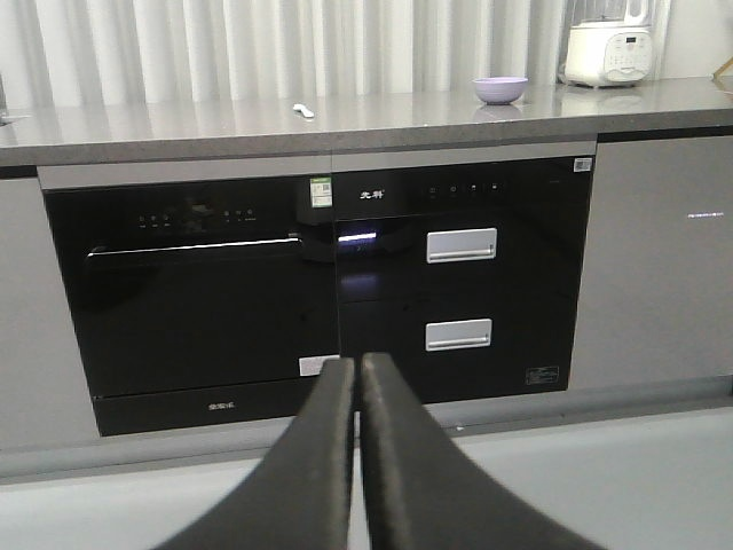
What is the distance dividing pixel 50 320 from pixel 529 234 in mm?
1077

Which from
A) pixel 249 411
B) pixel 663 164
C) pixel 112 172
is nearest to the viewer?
pixel 112 172

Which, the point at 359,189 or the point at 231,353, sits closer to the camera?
the point at 359,189

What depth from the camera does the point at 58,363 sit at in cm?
127.8

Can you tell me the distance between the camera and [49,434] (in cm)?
135.2

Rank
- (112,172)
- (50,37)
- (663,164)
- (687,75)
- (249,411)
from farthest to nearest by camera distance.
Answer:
1. (687,75)
2. (50,37)
3. (249,411)
4. (663,164)
5. (112,172)

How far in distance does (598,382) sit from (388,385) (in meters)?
1.568

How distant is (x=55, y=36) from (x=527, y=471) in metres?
1.724

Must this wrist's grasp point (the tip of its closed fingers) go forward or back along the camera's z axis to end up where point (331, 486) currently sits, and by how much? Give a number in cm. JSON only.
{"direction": "back", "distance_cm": 4.8}

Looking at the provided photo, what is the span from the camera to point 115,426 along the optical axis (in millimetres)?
1365

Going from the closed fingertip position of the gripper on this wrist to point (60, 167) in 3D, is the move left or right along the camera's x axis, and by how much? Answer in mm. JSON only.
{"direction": "left", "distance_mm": 579}

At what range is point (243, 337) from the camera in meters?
1.319

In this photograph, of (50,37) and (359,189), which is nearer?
(359,189)

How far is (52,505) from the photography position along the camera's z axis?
1325mm

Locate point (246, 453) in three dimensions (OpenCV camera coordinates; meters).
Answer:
(-0.272, 0.513, 1.458)

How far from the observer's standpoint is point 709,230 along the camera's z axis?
135.7 cm

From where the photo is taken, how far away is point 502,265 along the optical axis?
133.7 centimetres

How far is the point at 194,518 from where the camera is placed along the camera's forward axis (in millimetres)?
1280

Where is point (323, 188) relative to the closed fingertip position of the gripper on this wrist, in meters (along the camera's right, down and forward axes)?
(-0.065, -0.166, 1.095)

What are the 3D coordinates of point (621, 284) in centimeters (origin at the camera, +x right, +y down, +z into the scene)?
(65.0, 7.9, 139.1)

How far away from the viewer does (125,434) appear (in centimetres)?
137.7

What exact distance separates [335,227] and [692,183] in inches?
32.26

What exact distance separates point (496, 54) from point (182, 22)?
0.955 m

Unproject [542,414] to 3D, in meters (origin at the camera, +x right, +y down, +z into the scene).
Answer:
(0.504, 0.434, 1.530)

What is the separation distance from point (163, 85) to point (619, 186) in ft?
4.298

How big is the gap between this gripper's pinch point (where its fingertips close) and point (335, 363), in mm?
8
